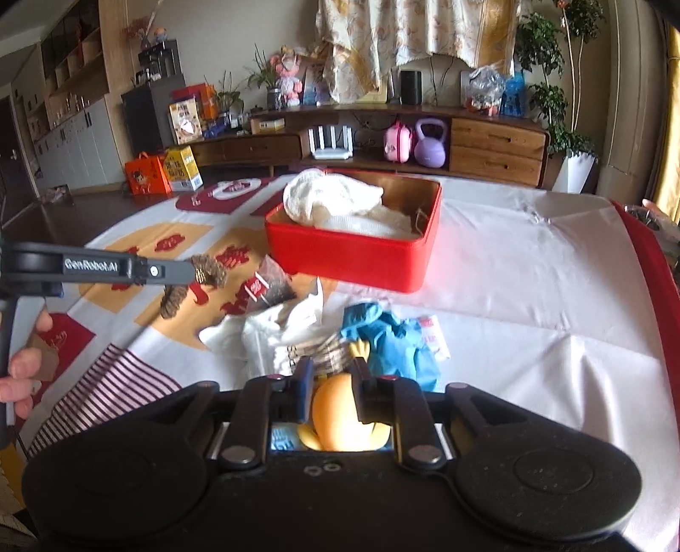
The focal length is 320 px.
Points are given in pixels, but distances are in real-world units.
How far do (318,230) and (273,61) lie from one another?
1.96m

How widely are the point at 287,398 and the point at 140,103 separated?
8.811 ft

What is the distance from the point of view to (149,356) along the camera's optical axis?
0.28m

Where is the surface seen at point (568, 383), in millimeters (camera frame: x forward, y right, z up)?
(209, 202, -81)

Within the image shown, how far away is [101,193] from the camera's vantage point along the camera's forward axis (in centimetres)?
253.3

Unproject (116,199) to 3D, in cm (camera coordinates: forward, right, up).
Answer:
(225.0, -193.0, 80.0)

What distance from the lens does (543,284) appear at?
31.6 centimetres

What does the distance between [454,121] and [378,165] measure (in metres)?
0.49

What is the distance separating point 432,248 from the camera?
385 mm

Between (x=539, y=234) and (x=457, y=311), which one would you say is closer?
(x=457, y=311)

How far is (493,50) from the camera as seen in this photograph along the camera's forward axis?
1143 millimetres

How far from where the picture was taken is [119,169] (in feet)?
7.65

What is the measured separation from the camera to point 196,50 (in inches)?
68.21

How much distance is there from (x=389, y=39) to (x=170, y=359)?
1.81 m

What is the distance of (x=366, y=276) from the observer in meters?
0.33

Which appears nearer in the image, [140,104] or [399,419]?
[399,419]

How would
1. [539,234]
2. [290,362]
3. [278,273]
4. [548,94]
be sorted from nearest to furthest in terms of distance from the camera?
[290,362], [278,273], [539,234], [548,94]

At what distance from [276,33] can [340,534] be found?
228.1 centimetres

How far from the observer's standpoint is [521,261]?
1.154 ft

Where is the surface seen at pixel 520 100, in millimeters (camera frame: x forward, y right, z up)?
(1303, 1041, 1051)

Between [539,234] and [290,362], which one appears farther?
[539,234]

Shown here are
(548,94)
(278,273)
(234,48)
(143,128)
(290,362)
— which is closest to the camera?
(290,362)

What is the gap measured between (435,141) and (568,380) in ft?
5.03
